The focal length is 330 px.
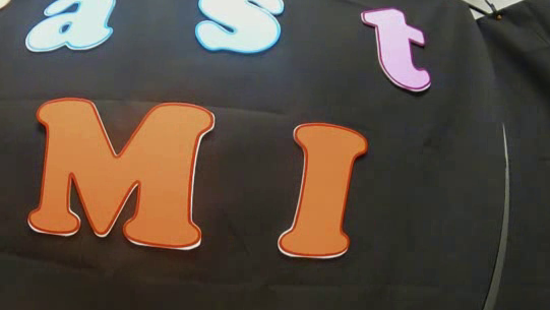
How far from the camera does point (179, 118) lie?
23.19 inches

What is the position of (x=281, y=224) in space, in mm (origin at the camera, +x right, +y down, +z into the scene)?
(14, 149, 613)

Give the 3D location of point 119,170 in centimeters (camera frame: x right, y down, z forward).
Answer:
(-28.6, 2.5, 55.5)

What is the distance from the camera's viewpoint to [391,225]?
66.8cm

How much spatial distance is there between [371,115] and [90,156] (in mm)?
577

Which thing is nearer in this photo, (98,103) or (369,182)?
(98,103)

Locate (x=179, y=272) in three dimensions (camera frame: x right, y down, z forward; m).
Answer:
(-0.179, 0.255, 0.564)

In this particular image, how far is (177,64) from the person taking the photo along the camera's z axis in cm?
61.0

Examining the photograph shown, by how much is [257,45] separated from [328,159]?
0.298 meters

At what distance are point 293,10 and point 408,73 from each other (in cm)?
30.6

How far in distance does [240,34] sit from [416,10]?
52.7cm

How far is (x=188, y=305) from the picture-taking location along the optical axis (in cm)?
56.5

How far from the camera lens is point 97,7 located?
1.972 feet

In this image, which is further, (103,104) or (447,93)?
(447,93)

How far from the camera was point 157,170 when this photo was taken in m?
0.569

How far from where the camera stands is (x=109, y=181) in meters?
0.549

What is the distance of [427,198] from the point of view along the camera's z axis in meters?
0.697

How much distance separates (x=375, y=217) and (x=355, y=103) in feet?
0.887

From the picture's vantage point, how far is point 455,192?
2.363 ft

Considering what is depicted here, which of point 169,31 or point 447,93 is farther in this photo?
point 447,93

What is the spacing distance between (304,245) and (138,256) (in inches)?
12.87
